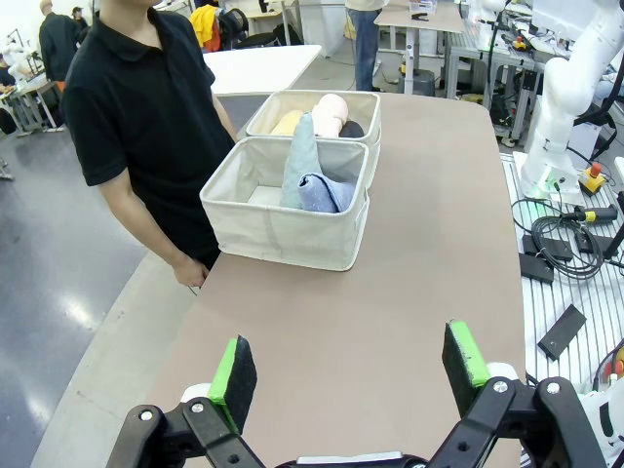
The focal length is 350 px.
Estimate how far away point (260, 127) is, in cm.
83.0
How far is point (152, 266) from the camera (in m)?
1.886
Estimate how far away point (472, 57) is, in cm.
198.6
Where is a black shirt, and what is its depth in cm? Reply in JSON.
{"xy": [139, 111], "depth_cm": 62.4}
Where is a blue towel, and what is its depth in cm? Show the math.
Pixel: (326, 195)
Edge pixels: (324, 212), (327, 178)
Size in pixels = √((327 - 324)² + (212 - 178)²) = 34 px
Real size ≈ 5.7 cm
Depth = focal length · real size / size in pixels = 350 · 5.7 / 34 = 58.7 cm
